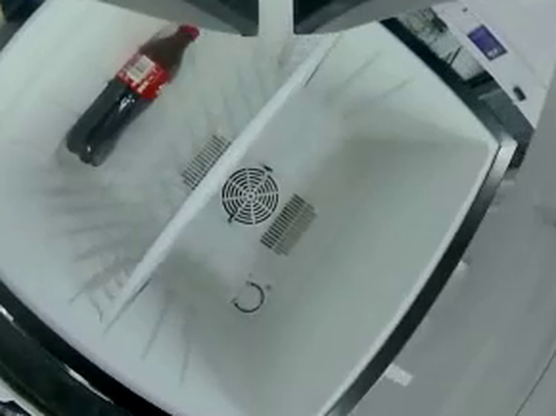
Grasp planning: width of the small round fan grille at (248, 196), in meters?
0.081 m

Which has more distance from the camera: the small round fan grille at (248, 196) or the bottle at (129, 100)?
the small round fan grille

